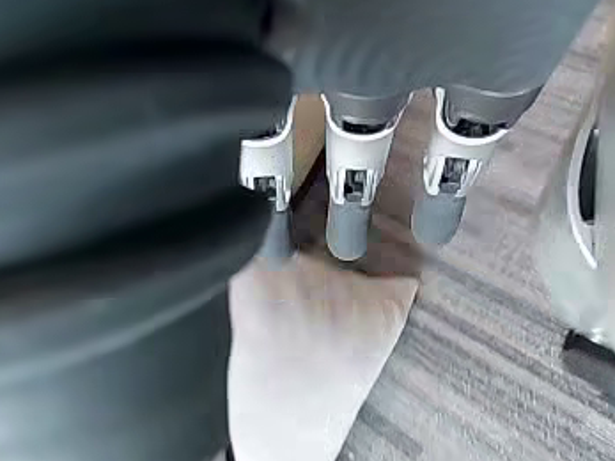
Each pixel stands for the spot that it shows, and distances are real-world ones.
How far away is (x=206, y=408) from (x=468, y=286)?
617 mm

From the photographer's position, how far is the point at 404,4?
0.075m

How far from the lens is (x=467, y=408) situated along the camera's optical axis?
60.6 centimetres

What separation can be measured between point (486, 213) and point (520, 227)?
0.145 ft

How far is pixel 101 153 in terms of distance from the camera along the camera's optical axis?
50 millimetres

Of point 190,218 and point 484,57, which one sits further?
point 484,57

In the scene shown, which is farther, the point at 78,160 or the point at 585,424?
the point at 585,424

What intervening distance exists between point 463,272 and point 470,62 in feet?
1.945

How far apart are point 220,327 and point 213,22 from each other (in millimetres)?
36

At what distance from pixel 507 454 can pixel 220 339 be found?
1.974 ft

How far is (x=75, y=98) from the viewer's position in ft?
0.155

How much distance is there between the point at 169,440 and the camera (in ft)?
0.203

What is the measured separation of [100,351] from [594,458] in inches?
24.10

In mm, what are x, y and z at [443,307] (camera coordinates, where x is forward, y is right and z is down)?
(653, 169, 97)

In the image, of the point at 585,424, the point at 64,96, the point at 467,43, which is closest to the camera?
the point at 64,96

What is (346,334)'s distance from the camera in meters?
0.606

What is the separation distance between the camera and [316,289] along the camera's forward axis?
0.605 m

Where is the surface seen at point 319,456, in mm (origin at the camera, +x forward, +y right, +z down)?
(635, 16, 281)

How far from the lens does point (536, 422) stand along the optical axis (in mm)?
565

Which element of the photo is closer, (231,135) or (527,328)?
(231,135)

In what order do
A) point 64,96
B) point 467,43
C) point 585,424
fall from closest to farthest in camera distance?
1. point 64,96
2. point 467,43
3. point 585,424

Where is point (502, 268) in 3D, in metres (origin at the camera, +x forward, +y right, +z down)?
(0.630, 0.231, 0.047)

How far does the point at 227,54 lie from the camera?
0.189ft
